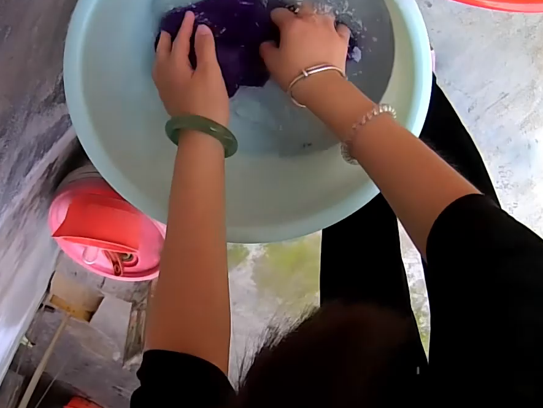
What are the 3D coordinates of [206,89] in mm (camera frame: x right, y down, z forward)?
(-56, -104, 327)

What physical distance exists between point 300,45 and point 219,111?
0.105m

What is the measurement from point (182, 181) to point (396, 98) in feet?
0.812

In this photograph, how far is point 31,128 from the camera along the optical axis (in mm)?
446

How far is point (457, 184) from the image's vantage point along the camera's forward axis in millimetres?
271

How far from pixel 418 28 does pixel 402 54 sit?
3.8 cm

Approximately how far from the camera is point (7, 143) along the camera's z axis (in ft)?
1.270

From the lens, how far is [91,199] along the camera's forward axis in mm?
630

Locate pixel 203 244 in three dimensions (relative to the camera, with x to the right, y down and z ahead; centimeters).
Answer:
(-5.8, 3.4, 31.8)

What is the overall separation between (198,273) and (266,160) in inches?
8.61

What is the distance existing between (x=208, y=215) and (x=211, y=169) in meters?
0.041

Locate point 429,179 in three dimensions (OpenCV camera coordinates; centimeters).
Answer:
(12.2, -2.2, 27.6)

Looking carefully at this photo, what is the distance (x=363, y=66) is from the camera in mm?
407

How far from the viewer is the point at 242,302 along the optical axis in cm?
155.6

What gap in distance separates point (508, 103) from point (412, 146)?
30.36 inches

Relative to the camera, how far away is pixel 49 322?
1972 mm

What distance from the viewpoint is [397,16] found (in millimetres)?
346

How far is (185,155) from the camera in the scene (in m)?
0.332
